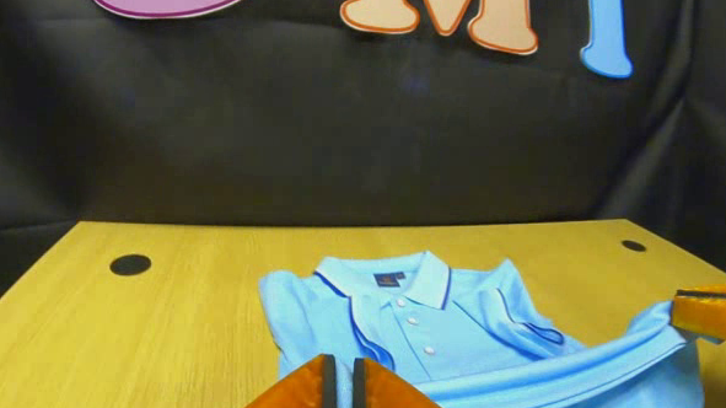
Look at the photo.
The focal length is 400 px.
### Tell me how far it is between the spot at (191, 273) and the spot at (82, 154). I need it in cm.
25.7 centimeters

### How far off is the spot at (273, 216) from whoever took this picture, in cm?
55.0 centimeters

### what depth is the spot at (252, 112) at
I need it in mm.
484 millimeters

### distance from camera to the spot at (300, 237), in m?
0.534 meters

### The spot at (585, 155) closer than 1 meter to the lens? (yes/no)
yes

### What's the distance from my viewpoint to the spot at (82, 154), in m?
0.435 meters

